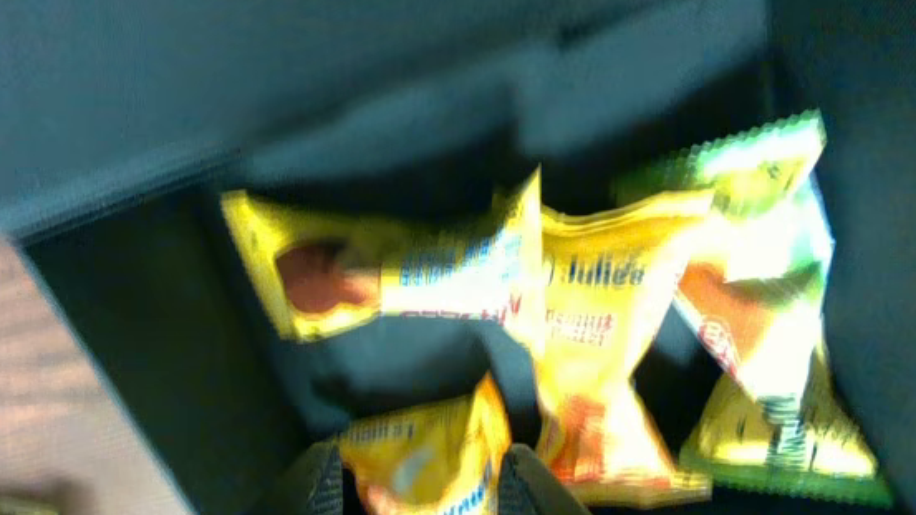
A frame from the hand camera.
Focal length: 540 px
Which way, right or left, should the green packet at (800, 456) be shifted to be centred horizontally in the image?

left

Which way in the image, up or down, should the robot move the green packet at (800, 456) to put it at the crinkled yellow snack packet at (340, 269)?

up

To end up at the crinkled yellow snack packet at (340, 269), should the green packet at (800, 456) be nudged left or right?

left

